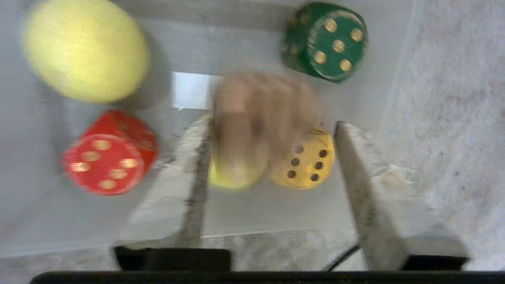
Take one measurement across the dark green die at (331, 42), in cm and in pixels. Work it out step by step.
Real size ≈ 7.0 cm
Endpoints: (286, 28), (364, 53)
Size in the image = √((364 - 286)² + (53 - 28)²) = 82 px
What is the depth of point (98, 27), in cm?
15.1
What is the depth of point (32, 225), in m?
0.24
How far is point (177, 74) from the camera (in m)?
0.23
